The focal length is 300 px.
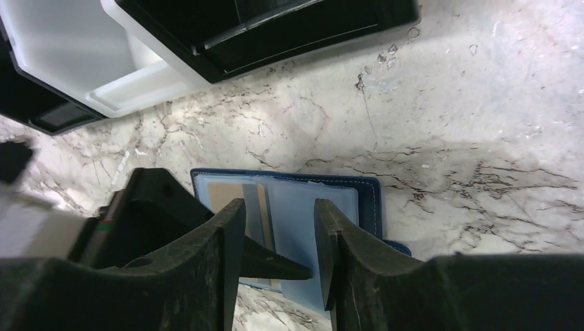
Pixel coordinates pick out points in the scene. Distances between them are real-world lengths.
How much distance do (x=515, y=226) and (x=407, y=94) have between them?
0.09 meters

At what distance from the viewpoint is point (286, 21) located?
0.14 meters

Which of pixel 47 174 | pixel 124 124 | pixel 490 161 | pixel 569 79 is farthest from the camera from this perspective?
pixel 47 174

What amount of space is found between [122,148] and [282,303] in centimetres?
22.2

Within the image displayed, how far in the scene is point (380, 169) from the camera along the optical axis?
175 mm

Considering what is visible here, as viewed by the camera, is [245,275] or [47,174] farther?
[47,174]

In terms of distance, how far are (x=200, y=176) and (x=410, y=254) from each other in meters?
0.17

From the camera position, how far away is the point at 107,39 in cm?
23.9

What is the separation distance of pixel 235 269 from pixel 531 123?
14.4 centimetres

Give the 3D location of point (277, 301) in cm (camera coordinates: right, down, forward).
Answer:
(-1.4, 11.3, 25.1)

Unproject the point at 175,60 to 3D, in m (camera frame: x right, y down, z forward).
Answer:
(-0.066, -0.060, 0.165)

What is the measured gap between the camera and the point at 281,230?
215 mm

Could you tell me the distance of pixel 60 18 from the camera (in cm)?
21.2

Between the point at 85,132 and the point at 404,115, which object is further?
the point at 85,132

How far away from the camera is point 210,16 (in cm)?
17.0

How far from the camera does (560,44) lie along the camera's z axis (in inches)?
4.81

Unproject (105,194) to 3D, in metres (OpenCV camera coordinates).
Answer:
(-0.225, 0.032, 0.352)

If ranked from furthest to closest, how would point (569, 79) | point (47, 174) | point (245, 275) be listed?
point (47, 174), point (245, 275), point (569, 79)

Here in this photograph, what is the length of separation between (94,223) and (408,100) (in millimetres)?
163

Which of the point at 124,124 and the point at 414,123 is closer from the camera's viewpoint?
the point at 414,123

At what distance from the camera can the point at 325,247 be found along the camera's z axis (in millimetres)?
101

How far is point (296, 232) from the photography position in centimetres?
20.9

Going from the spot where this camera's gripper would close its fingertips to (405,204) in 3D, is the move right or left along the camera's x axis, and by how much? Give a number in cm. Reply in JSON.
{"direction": "right", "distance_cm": 7.1}

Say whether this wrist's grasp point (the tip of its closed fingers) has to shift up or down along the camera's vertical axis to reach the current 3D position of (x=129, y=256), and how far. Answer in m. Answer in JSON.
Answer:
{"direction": "down", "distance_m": 0.023}

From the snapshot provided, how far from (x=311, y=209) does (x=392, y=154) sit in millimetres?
64

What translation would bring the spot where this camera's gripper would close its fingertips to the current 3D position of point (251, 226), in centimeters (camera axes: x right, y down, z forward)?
(-2.6, 2.7, 8.0)

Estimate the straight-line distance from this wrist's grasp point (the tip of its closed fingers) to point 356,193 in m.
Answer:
0.05
